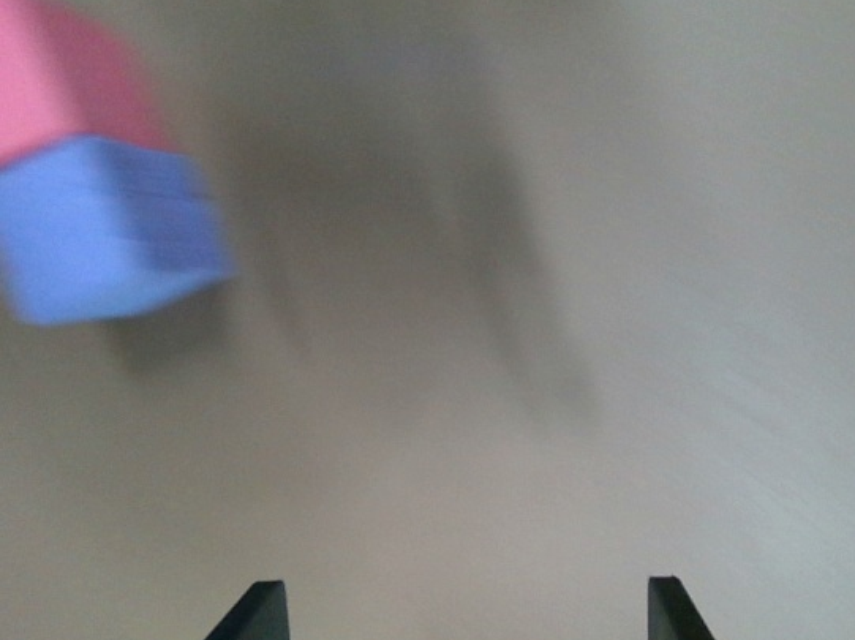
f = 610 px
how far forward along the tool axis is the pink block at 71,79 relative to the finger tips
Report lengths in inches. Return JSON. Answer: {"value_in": 4.3}
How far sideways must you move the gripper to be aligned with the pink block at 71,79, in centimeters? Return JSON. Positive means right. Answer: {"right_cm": -17.0}
